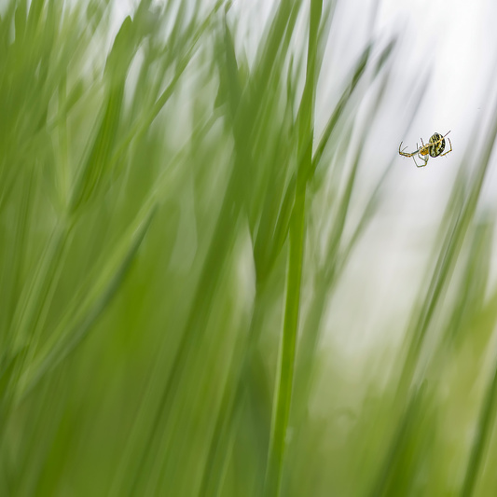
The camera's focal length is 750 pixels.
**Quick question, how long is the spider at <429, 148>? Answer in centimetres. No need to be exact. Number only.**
1

